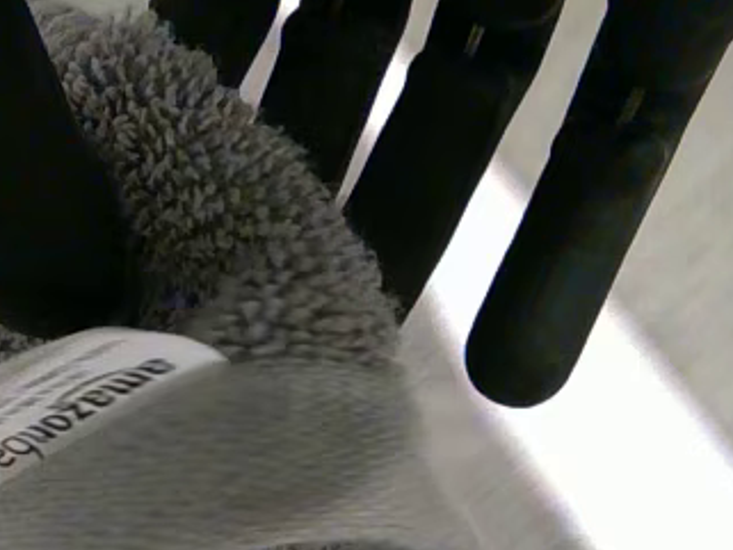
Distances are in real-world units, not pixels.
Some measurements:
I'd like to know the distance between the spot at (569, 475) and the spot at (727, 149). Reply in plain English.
About 9.0 inches apart.
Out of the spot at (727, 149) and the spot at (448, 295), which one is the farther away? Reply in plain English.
I think the spot at (727, 149).
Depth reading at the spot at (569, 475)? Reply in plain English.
It's 15.5 inches away.
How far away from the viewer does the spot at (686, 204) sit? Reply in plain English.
Estimated at 21.2 inches.
